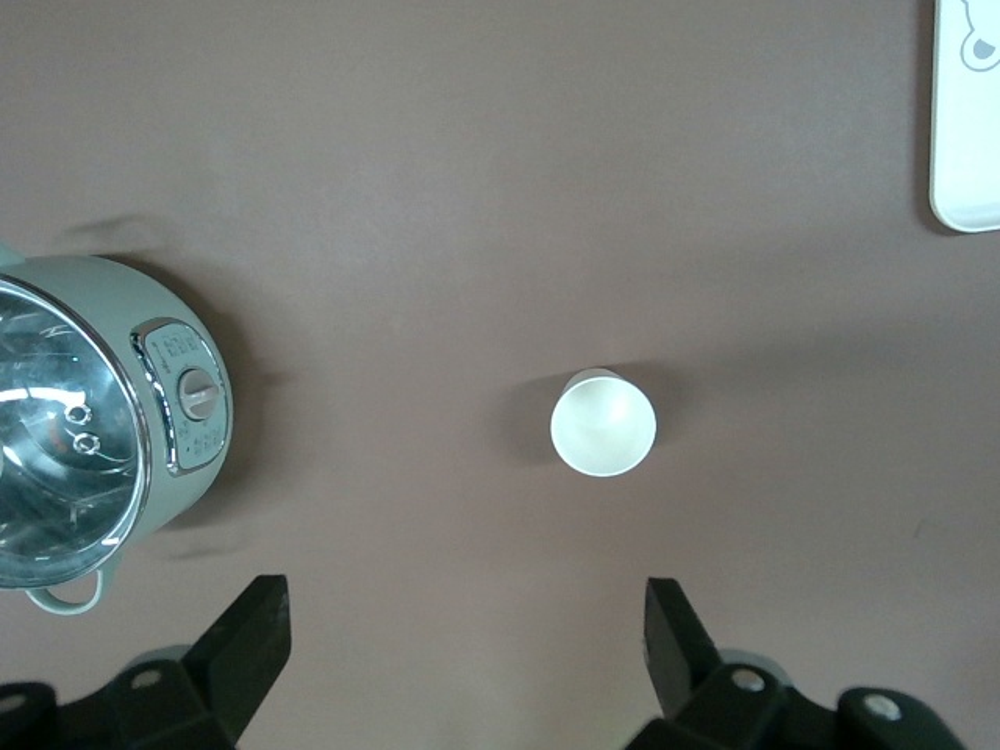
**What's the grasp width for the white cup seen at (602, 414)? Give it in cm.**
about 7.7 cm

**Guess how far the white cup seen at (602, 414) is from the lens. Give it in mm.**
about 475 mm

